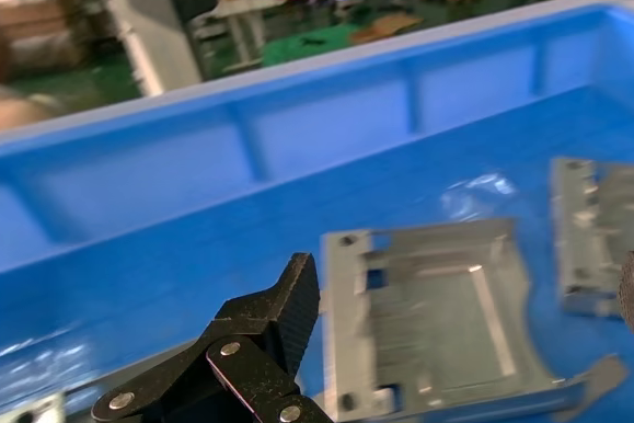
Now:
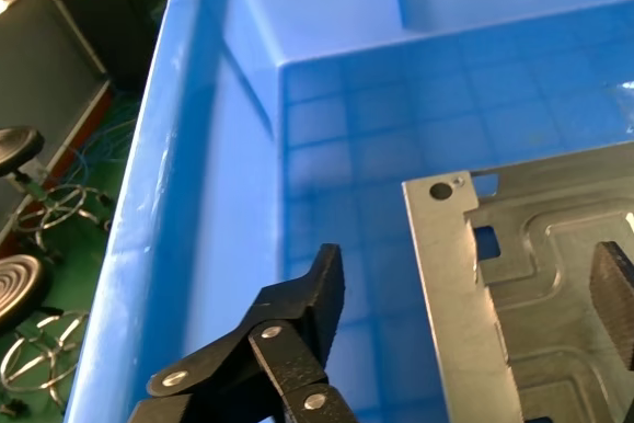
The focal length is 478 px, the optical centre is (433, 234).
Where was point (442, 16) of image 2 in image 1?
[92, 227]
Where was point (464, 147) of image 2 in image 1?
[98, 351]
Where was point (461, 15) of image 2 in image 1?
[112, 223]
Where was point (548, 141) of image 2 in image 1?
[176, 331]
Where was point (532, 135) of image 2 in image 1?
[164, 327]
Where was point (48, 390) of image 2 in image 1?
out of view
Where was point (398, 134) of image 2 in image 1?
[32, 351]
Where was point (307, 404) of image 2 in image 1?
on the gripper
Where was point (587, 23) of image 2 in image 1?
[230, 213]
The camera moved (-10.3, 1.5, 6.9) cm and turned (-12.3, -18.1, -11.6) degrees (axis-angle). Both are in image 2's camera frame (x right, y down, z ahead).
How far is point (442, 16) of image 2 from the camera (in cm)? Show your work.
In image 1: (92, 227)
Lens distortion: small
With the camera's turn undone = (92, 227) rotated by (12.3, 18.1, 11.6) degrees = (291, 84)
Parallax in x = 291 - 442 = -151 px
Pixels from centre = 291 - 433 = -142 px
Depth = (focal length · move right - pixels from centre · move ahead) / parallax = (478 · (-10.3) - (-142) · 6.9) / (-151) = (-4923.4 - (-979.8)) / (-151) = -3943.6 / (-151) = 26.1 cm
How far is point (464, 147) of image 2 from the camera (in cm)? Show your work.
In image 1: (98, 351)
Lens distortion: small
With the camera's turn undone = (98, 351) rotated by (12.3, 18.1, 11.6) degrees = (286, 192)
Parallax in x = 286 - 464 = -178 px
Pixels from centre = 286 - 433 = -147 px
Depth = (focal length · move right - pixels from centre · move ahead) / parallax = (478 · (-10.3) - (-147) · 6.9) / (-178) = (-4923.4 - (-1014.3)) / (-178) = -3909.1 / (-178) = 22.0 cm
